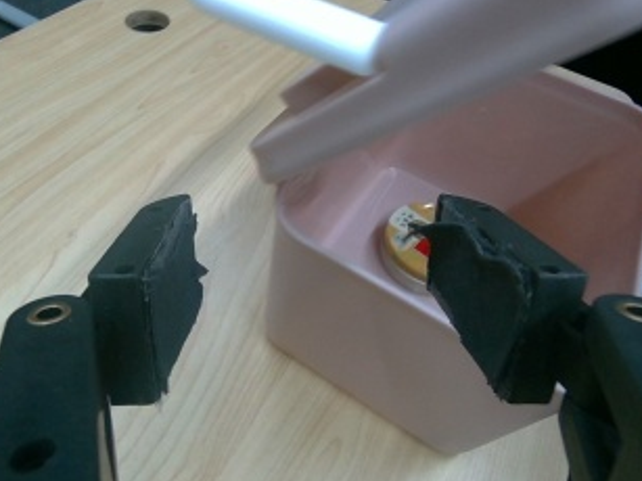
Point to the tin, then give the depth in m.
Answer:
[406, 243], 0.335 m

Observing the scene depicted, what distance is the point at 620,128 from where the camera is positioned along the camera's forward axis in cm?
30.5

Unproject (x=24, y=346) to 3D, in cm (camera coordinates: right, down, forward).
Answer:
(-4.3, 1.5, 6.2)

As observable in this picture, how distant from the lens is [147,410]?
0.258 metres

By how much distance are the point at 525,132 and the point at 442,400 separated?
211 mm

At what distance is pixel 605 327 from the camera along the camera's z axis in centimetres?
7.0

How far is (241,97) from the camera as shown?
1.445 ft

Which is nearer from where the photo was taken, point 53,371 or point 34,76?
point 53,371

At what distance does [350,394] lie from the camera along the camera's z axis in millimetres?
284

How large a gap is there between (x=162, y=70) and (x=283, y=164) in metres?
0.329

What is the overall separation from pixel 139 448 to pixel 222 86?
33.5cm

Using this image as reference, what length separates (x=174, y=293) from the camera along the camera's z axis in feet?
0.283

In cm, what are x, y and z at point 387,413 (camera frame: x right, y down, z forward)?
(3.9, 10.2, 27.3)

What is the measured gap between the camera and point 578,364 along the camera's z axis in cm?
7.5

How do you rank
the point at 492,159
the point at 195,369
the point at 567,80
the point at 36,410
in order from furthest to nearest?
the point at 492,159
the point at 567,80
the point at 195,369
the point at 36,410

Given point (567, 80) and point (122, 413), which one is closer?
point (122, 413)

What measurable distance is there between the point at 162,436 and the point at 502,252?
0.235 meters

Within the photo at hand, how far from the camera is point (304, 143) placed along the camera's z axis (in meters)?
0.176
